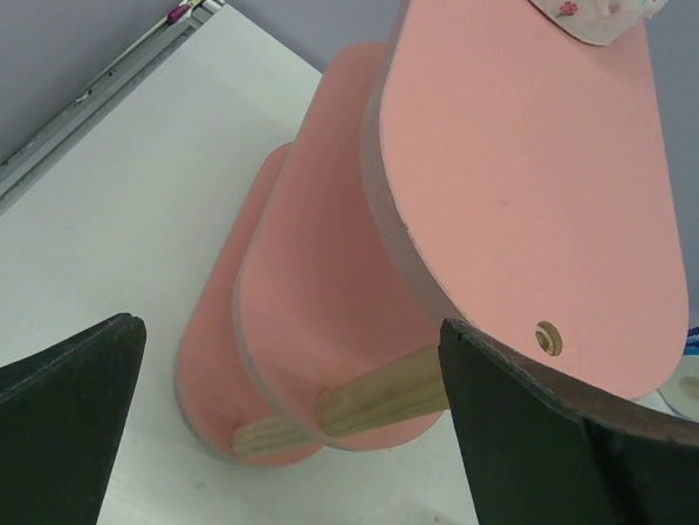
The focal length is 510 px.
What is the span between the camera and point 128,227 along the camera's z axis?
502mm

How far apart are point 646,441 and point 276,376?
0.265 metres

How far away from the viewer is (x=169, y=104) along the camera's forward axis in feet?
1.934

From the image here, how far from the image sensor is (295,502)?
1.556 feet

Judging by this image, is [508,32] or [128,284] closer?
[508,32]

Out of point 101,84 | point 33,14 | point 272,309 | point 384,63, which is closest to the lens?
point 384,63

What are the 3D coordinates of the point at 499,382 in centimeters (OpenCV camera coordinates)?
(3.0, 2.5, 10.6)

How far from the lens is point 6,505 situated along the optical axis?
78 mm

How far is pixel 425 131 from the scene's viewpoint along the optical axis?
20.6cm

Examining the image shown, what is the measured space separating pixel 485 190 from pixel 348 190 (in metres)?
0.204

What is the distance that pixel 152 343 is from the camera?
18.37 inches

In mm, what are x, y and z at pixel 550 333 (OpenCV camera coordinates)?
(76, 27, 197)

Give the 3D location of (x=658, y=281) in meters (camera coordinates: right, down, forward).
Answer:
(0.143, 0.009, 0.246)

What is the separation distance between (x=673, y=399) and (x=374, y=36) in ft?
2.298

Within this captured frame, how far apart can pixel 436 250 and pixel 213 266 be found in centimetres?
39.1

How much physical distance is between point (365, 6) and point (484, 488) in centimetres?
66.7

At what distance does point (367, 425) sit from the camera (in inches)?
11.02

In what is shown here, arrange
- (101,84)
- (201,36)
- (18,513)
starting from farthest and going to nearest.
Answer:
(201,36) → (101,84) → (18,513)

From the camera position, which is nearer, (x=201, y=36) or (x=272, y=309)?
(x=272, y=309)

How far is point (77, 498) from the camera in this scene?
10.4 centimetres

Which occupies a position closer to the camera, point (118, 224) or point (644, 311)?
point (644, 311)

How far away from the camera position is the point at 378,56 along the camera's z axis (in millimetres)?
493

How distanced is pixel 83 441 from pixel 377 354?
26.2cm
